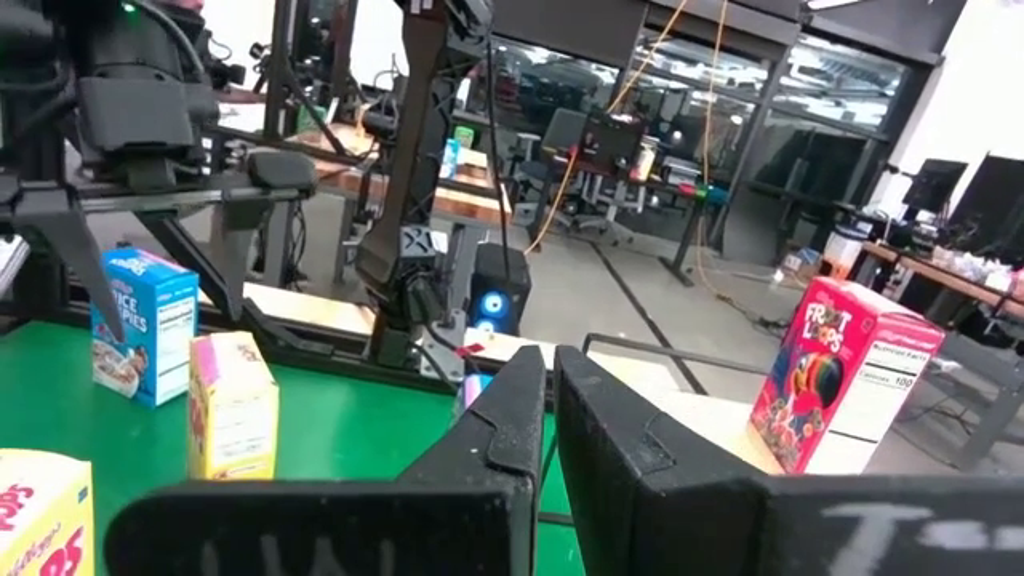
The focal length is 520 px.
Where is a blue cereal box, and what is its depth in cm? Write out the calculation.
Location: (140, 365)
Endpoints: (132, 397), (154, 257)
Size in pixels = √((154 − 132)² + (397 − 257)²) = 142 px
Real size ≈ 12.7 cm
Distance from the camera = focal length × real size / size in pixels = 520 × 12.7 / 142 = 46.5 cm
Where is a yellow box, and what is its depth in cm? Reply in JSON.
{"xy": [232, 386], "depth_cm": 32.3}
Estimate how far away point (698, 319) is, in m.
3.681
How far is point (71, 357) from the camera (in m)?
0.486
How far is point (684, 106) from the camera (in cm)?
417.3
